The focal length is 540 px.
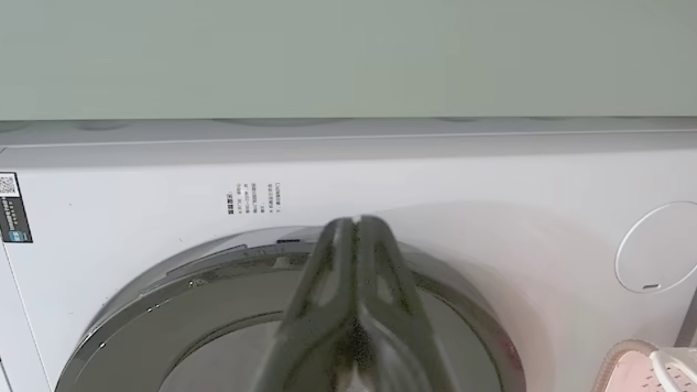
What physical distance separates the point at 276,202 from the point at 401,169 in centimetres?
11.6

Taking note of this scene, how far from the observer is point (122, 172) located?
46.0cm

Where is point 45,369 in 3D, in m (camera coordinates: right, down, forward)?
(-0.308, 0.177, 0.547)

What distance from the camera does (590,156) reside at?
0.510m

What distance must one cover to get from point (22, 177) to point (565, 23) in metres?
0.482

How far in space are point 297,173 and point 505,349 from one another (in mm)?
278

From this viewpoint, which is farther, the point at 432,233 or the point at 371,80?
the point at 432,233

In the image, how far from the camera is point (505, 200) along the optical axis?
0.518 m

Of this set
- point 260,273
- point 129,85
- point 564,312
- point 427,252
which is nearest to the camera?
point 129,85

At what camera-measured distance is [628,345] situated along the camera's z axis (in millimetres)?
539

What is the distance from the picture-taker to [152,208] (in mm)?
477

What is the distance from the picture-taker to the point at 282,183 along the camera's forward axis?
18.86 inches

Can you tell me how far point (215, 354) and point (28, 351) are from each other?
0.608 feet

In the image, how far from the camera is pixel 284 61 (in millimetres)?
448

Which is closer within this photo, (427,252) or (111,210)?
(111,210)

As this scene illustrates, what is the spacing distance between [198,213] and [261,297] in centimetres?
9.7

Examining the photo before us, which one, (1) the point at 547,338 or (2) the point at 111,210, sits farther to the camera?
(1) the point at 547,338

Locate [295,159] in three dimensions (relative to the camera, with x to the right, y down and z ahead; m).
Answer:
(-0.047, -0.032, 0.474)

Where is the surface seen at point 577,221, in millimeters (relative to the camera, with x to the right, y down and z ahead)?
(230, 26, 540)

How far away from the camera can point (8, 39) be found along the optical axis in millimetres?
414

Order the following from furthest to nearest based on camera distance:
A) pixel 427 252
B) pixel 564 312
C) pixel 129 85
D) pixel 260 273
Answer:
pixel 564 312 > pixel 427 252 > pixel 260 273 > pixel 129 85

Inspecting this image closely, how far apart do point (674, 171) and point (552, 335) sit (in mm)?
218

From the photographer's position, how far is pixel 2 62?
1.384 feet
